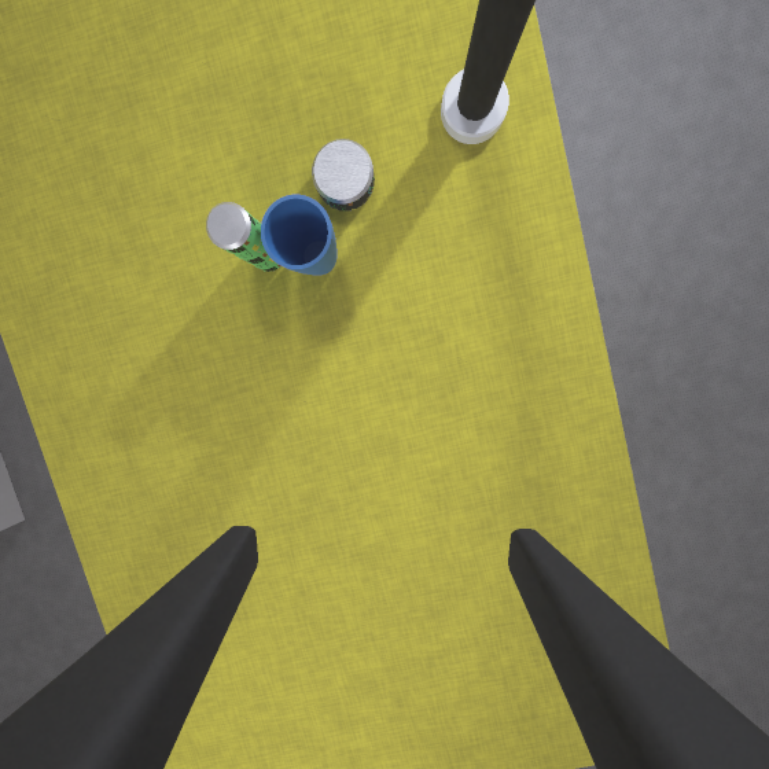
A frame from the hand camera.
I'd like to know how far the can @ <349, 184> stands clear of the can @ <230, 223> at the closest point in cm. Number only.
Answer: 8.5
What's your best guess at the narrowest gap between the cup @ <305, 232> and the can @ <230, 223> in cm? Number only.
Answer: 0.8
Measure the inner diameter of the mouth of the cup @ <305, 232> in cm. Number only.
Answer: 7.5
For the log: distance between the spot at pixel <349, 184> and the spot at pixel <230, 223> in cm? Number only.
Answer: 17.7
